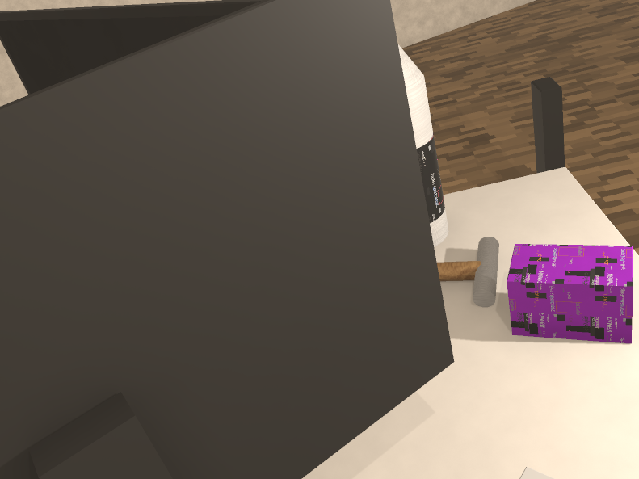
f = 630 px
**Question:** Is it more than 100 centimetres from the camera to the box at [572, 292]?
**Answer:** Nope.

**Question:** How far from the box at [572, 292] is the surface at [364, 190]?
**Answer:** Around 33.5 centimetres.

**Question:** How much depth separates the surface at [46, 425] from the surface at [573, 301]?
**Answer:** The surface at [573, 301] is farther by 30.7 centimetres.

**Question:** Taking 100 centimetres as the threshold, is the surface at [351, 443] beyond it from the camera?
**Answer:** Nope.

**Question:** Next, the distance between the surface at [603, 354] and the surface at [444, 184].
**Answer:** approx 188.5 centimetres

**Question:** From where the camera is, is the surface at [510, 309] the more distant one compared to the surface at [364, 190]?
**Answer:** Yep.

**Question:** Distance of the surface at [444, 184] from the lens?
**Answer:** Around 250.2 centimetres.

